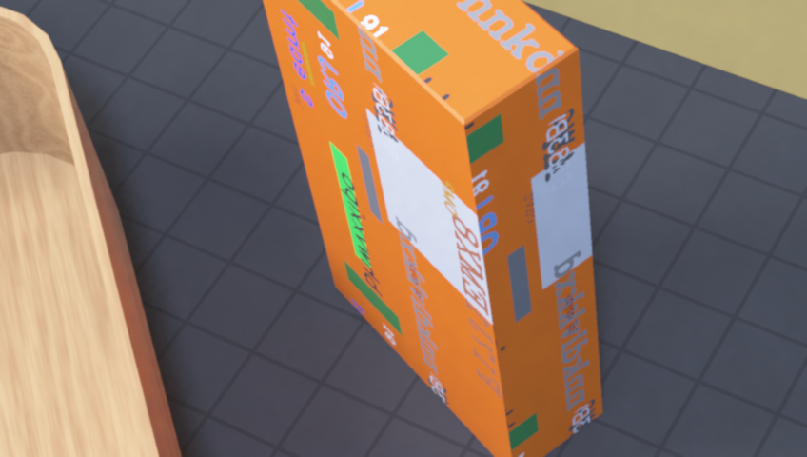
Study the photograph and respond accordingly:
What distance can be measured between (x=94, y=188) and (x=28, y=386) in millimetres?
81

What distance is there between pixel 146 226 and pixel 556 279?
0.622 ft

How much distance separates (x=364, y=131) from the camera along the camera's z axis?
0.533 metres

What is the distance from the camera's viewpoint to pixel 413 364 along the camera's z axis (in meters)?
0.626

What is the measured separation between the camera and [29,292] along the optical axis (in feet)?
2.175

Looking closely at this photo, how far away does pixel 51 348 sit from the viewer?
64.8 centimetres

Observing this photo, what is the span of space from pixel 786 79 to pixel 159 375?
39.74 inches

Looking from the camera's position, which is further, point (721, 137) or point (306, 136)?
point (721, 137)

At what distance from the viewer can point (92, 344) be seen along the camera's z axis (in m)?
0.648

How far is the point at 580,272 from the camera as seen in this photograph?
1.794ft

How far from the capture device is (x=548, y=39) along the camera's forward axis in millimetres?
478

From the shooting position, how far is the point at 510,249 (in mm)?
516

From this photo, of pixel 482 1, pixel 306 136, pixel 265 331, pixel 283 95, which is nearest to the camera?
pixel 482 1

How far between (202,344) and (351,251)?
0.223ft

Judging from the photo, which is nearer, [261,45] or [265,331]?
[265,331]

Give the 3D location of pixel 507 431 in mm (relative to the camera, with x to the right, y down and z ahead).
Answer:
(31, 60, 581)

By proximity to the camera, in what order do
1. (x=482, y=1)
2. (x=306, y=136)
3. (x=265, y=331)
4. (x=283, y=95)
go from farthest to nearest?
(x=283, y=95)
(x=265, y=331)
(x=306, y=136)
(x=482, y=1)

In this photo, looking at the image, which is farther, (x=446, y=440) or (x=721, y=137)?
(x=721, y=137)

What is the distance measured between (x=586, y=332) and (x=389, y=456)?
0.267ft

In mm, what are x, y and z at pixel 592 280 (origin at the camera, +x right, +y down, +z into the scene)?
(53, 15, 554)

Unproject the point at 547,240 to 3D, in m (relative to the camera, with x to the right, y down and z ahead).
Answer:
(0.038, 0.003, 0.525)

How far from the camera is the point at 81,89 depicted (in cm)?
71.9

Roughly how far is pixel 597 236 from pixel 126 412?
0.164 meters
